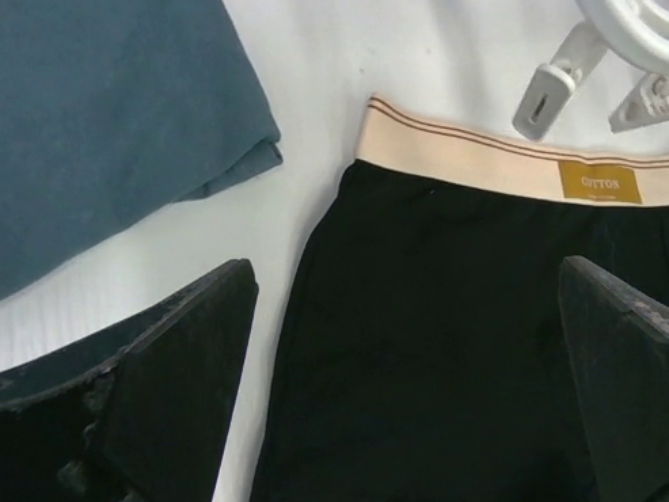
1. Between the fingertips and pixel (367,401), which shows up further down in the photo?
Pixel (367,401)
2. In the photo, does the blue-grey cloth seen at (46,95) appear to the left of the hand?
Yes
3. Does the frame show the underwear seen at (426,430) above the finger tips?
No
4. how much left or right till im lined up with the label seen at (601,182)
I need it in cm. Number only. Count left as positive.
-11.4
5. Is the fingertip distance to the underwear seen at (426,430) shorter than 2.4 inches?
No
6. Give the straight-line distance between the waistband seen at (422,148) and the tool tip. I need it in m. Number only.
0.162
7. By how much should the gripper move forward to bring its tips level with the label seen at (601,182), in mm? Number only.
146
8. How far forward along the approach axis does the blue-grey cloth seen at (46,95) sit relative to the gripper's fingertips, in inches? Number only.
3.6
